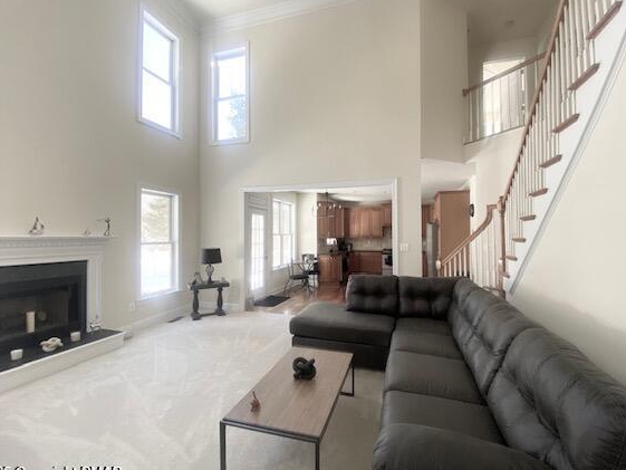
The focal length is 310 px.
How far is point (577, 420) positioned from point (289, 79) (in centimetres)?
555

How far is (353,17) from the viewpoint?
16.4 ft

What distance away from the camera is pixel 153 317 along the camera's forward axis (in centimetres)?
483

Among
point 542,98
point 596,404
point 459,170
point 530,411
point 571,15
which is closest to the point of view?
point 596,404

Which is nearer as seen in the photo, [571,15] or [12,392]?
[571,15]

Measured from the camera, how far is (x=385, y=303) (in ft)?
11.7

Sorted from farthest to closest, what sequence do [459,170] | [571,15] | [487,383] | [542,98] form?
[459,170] > [542,98] > [571,15] > [487,383]

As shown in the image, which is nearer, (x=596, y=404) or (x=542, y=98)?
(x=596, y=404)

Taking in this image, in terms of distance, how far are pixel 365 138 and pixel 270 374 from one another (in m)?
3.84

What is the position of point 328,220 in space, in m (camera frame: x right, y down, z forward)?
(0.46, -0.42, 8.95)

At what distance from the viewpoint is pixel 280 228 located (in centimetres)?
802

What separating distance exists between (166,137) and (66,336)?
3.14 meters

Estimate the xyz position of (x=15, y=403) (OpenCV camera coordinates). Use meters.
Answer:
(-2.39, 1.35, 2.61)

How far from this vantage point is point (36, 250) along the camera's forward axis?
336 cm

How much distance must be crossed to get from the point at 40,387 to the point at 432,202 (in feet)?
29.4

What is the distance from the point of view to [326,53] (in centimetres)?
515

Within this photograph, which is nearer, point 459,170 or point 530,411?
point 530,411

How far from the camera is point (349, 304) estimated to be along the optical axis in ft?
11.9

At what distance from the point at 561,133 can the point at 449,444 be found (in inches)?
90.6

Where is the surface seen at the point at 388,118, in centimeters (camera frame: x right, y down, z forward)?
(118, -179, 479)

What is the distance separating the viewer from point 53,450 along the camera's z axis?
2.06m

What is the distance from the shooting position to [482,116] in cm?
509

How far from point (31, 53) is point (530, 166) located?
5177mm
